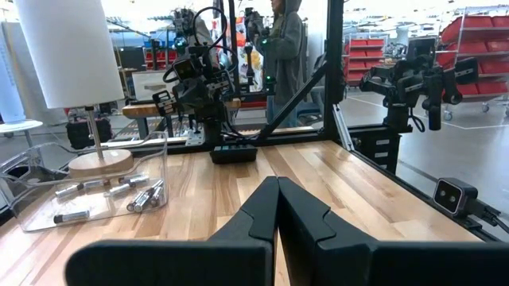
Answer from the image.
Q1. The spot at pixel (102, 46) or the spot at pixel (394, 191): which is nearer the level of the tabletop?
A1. the spot at pixel (394, 191)

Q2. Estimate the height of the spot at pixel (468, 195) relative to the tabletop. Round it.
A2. 4cm

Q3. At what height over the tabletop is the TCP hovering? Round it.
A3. 20cm

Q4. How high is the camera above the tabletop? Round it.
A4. 26cm

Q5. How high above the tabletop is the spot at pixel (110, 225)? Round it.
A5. 0cm

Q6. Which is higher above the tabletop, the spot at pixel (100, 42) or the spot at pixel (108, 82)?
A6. the spot at pixel (100, 42)

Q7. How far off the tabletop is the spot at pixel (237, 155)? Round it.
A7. 2cm

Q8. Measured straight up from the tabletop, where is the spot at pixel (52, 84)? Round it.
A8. 22cm

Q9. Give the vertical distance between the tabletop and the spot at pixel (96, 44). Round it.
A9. 29cm

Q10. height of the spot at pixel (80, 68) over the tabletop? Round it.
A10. 25cm

